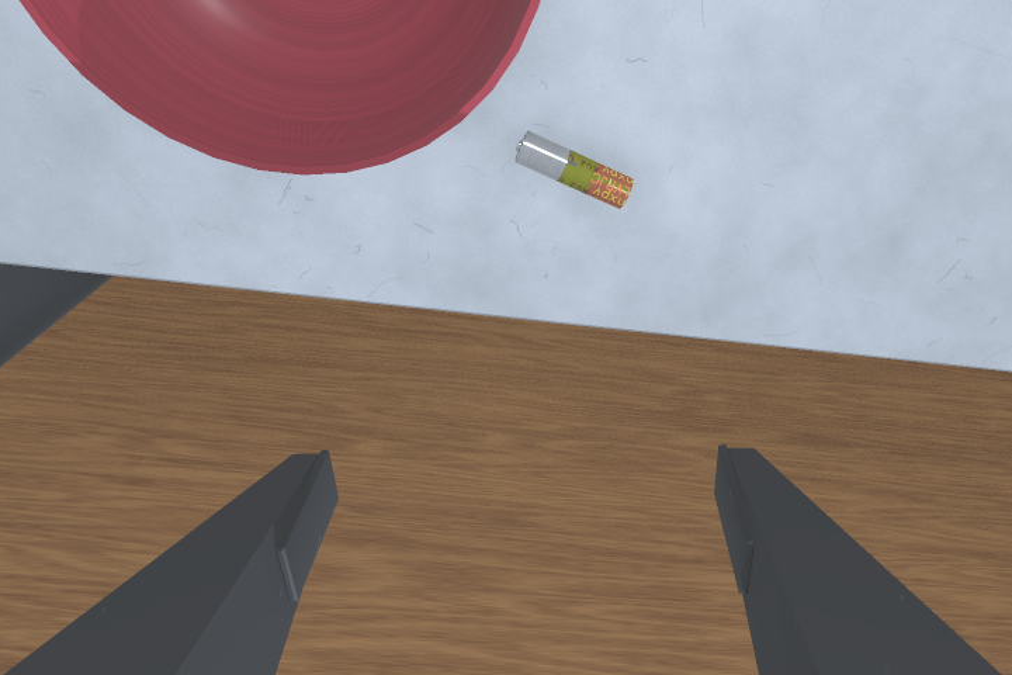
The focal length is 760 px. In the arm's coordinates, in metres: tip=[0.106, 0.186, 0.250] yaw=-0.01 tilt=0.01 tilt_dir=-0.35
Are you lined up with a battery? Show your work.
Battery: at (574, 169)
Spot straight below the gripper: (543, 170)
Offset right in the picture ≈ 0.013 m
Offset up in the picture ≈ 0.000 m
Picture right, in the arm's axes = (cos(yaw), sin(yaw)) = (cos(-0.01), sin(-0.01)) = (1.000, -0.010)
Picture up, in the arm's axes = (-sin(yaw), cos(yaw)) = (0.010, 1.000)
Move = offset right * picture right + offset up * picture up = 0.013 * (1.000, -0.010) + 0.000 * (0.010, 1.000) = (0.013, 0.000) m
New position = tip + move = (0.106, 0.186) + (0.013, 0.000) = (0.119, 0.186) m
Length of the move = sqrt(0.013^2 + 0.000^2) = 0.013 m
Lined up (within 0.02 m)? 0.013 < 0.02, so yes
